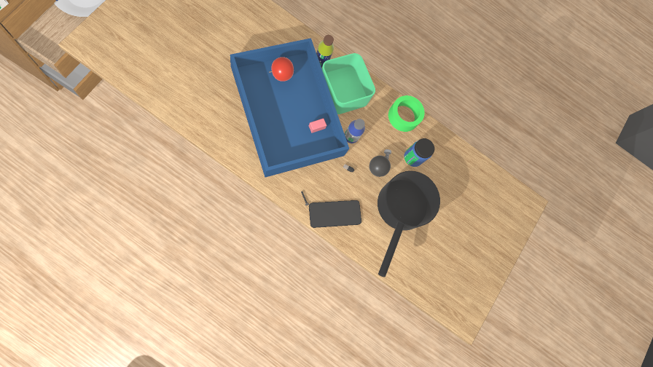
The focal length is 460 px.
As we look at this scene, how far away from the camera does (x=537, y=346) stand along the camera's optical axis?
2.126 meters

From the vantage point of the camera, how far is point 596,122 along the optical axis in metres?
2.484

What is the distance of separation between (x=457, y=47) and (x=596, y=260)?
1.293 m

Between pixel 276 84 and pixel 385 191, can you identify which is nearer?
pixel 385 191

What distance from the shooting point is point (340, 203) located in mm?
1406

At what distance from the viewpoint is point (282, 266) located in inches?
79.19

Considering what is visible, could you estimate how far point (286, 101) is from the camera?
1.460 metres

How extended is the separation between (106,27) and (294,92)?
2.004 ft

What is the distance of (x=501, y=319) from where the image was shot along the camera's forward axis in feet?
6.976

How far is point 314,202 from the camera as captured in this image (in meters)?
1.392

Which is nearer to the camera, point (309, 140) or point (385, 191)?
point (385, 191)

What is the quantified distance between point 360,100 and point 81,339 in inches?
56.40

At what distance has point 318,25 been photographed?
91.73 inches

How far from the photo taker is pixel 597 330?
219.7 cm

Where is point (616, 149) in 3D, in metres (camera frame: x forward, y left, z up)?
(2.465, -1.561, 0.182)

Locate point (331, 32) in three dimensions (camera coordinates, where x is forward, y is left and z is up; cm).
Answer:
(233.3, -2.4, 76.9)

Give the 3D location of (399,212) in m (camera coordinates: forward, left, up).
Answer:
(1.436, -0.227, -0.092)

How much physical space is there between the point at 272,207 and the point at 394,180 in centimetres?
78.1

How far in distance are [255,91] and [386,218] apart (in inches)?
22.50

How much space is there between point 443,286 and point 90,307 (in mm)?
1388
